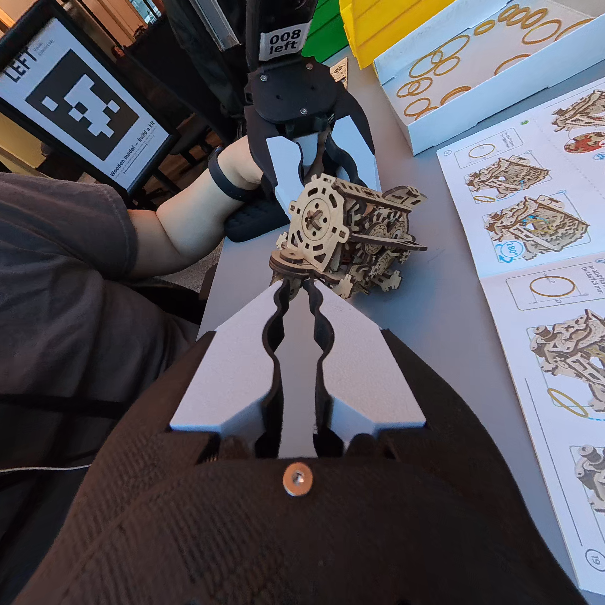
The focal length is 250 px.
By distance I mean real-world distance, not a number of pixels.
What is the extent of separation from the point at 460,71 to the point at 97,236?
46.9cm

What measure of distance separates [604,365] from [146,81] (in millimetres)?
3001

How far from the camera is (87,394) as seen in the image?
25.2 centimetres

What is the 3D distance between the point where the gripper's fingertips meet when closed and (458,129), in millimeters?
232

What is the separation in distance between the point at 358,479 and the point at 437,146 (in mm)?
306

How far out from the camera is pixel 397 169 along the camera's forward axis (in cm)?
26.9

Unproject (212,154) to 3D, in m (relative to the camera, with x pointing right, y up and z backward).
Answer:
(-0.110, 0.181, -0.310)

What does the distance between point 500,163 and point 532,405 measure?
187 mm

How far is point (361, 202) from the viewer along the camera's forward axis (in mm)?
145

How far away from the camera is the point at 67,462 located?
0.746 ft

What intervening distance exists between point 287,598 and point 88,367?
31.0cm

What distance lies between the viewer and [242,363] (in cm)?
8.1

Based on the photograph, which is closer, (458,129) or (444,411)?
(444,411)

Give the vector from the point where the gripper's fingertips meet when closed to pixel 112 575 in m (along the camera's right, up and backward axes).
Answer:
(-0.028, -0.055, 0.114)

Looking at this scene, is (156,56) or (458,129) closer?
(458,129)

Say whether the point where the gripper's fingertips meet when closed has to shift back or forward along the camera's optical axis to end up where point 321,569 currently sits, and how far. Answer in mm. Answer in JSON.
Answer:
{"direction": "back", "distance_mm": 113}

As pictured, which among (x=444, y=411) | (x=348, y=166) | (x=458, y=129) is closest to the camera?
(x=444, y=411)

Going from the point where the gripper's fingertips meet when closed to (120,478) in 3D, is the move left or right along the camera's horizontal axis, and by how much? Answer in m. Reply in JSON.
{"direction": "left", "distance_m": 0.037}

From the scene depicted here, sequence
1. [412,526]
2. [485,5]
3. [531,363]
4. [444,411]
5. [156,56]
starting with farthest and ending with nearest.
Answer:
[156,56] > [485,5] > [531,363] > [444,411] > [412,526]

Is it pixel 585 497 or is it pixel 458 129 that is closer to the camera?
pixel 585 497

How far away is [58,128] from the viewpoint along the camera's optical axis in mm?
567

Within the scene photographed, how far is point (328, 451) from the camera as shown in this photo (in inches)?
7.00

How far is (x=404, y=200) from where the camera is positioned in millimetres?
164

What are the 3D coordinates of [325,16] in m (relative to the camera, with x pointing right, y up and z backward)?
(0.045, 0.548, -0.486)

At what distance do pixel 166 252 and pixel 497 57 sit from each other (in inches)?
18.05

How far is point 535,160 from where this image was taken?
0.19 metres

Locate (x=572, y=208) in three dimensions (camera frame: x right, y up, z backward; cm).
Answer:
(17.1, 6.0, -16.1)
